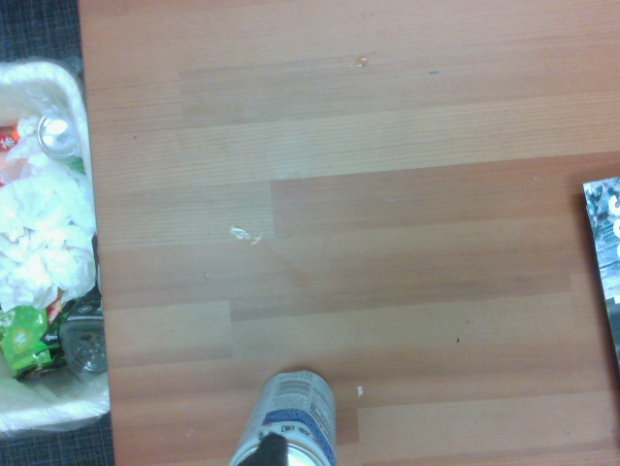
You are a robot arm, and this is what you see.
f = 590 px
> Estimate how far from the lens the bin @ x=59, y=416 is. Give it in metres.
0.830 m
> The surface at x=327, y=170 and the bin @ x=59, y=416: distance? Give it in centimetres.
60.3 cm
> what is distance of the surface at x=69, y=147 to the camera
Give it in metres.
0.889 m
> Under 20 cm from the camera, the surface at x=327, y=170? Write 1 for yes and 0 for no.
0
